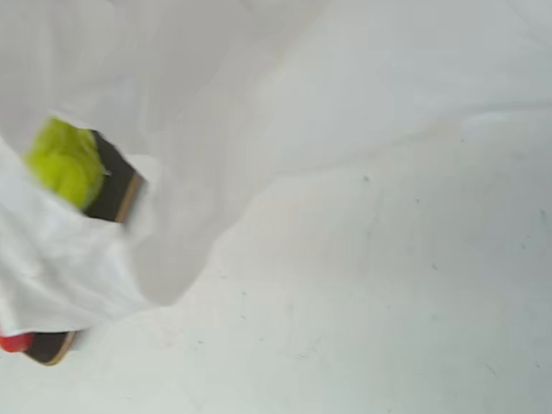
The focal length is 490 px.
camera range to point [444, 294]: 11.0 in
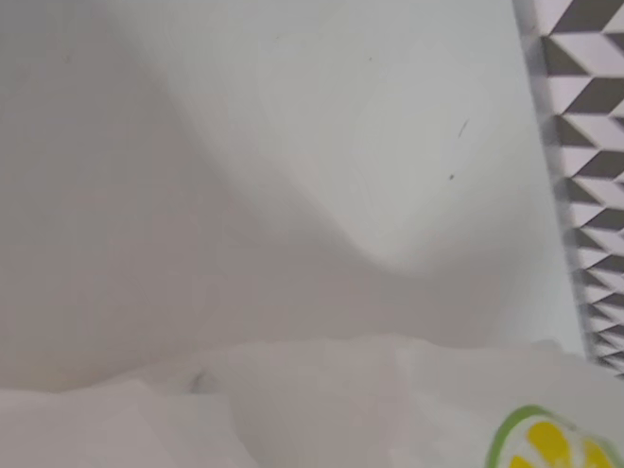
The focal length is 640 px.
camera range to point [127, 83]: 5.9 in
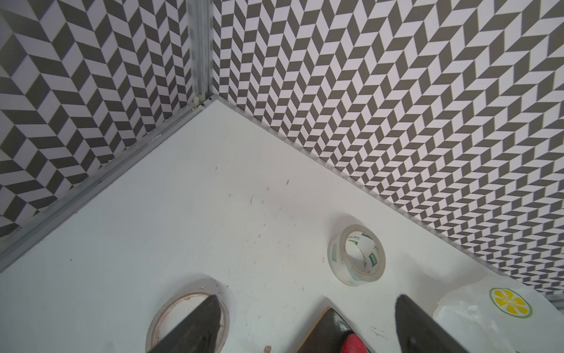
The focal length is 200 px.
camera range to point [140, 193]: 12.7 in
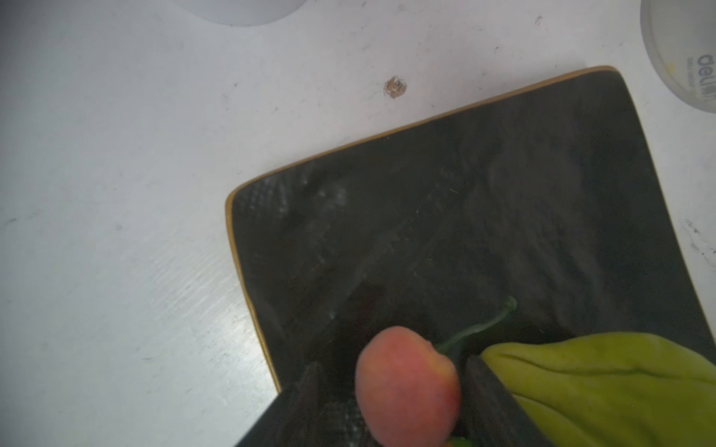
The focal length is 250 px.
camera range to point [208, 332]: 4.7 in
